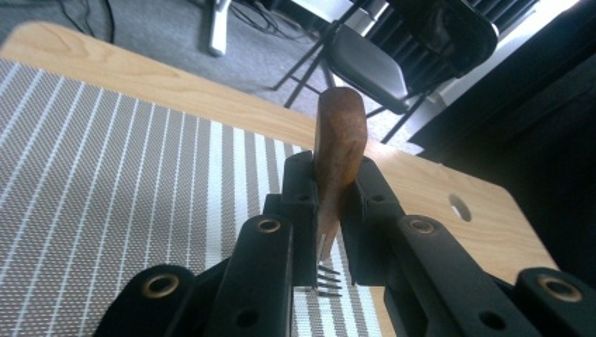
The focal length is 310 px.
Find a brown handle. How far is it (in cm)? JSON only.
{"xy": [342, 136], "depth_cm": 7.7}
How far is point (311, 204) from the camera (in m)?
0.077
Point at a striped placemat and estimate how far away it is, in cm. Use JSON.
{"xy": [137, 181], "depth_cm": 21.5}
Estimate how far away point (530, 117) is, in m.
1.345
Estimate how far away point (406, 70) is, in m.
2.142
